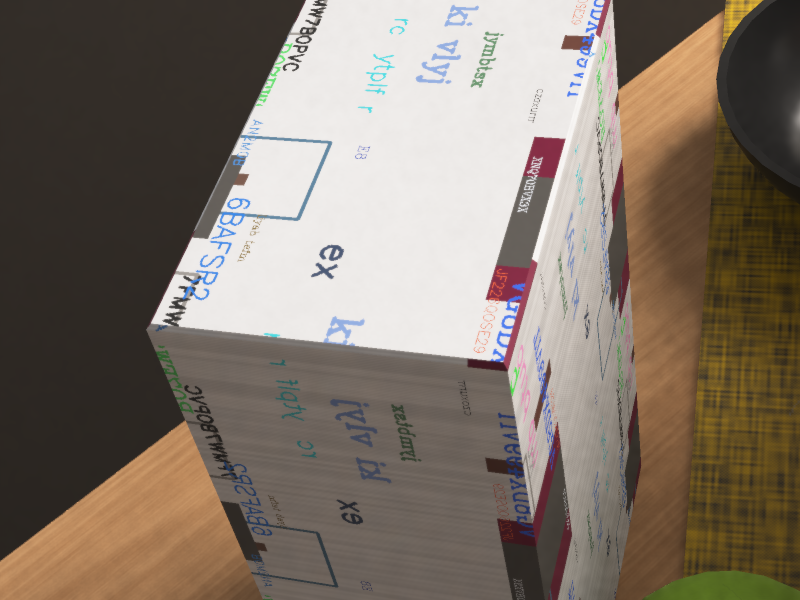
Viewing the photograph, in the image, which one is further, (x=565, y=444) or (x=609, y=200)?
(x=609, y=200)

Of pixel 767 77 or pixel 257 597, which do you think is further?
pixel 767 77

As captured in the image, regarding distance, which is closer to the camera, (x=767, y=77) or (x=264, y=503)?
(x=264, y=503)

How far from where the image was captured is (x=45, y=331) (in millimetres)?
708

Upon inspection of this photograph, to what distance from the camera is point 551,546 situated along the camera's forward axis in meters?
0.28

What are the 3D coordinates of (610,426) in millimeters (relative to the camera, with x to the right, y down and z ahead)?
(49, 29, 345)

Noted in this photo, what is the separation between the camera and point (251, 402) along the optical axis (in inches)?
10.19

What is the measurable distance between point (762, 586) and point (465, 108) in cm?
12.7

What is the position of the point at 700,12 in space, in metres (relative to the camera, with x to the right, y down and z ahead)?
(0.192, -0.184, 0.953)

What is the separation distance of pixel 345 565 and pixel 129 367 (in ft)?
1.58

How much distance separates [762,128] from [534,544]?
0.783 ft

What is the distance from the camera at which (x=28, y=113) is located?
639 mm

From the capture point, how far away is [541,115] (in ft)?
0.88

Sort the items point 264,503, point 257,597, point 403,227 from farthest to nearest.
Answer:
point 257,597
point 264,503
point 403,227

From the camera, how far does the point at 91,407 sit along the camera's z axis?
75.5 centimetres

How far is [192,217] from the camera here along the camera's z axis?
73.6 centimetres

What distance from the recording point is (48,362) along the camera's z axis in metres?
0.72

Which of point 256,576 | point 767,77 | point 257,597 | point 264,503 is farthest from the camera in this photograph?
point 767,77

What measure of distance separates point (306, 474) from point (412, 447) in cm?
2.6

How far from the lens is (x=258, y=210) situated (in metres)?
0.26

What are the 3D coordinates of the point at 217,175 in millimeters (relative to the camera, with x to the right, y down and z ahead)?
(-90, -61, 734)

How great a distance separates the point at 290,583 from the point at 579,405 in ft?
0.23

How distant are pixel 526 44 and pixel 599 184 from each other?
3.4 centimetres
